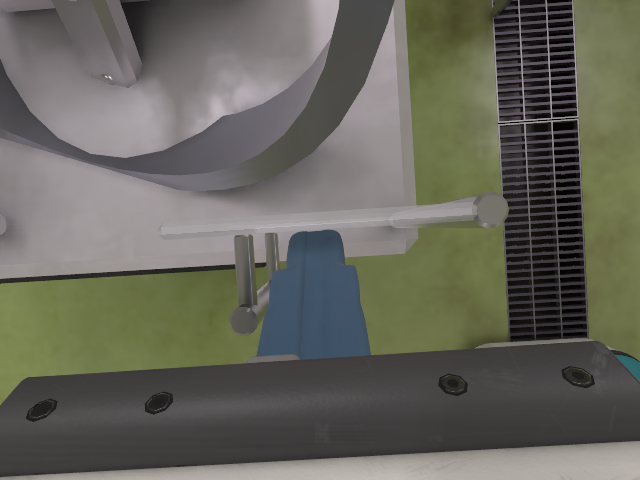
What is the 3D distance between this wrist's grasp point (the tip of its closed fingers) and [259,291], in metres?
0.053

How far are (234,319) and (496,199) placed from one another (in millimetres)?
107

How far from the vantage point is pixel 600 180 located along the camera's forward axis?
1.204 metres

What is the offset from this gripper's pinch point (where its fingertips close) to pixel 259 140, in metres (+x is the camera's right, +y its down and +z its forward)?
(-0.039, -0.071, 0.104)

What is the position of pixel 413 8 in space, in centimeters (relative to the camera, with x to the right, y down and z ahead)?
(27.9, -69.2, 120.4)

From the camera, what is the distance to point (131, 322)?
49.49 inches

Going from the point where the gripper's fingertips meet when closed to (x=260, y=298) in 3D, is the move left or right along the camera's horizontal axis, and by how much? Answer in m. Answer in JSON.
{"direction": "left", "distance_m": 0.026}

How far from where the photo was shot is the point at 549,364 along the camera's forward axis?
70 millimetres

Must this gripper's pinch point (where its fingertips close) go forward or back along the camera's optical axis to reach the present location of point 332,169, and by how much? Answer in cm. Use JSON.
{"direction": "forward", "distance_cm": 16.1}

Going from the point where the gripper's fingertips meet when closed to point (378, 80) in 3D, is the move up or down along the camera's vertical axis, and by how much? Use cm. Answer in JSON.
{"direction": "up", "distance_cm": 13.2}

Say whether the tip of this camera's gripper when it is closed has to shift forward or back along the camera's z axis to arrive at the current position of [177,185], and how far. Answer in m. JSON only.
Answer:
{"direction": "forward", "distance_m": 0.159}

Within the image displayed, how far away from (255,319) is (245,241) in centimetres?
3.3

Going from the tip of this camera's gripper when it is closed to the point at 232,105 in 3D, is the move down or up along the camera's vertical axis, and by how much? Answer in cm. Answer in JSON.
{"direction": "up", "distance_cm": 11.4}

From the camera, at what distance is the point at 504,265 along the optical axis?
122.0 cm

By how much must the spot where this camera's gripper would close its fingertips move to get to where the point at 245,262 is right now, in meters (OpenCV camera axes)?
(-0.030, 0.004, 0.005)

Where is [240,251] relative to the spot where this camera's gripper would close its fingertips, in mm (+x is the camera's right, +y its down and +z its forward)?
(-32, 0, 5)

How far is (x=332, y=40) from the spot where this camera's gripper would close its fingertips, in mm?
90

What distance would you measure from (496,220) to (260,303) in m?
0.103

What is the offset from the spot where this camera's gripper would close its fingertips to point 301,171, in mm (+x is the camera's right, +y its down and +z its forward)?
(-14, -60, 162)

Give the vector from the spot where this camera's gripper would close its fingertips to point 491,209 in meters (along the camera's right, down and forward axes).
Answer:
(0.057, -0.015, -0.034)
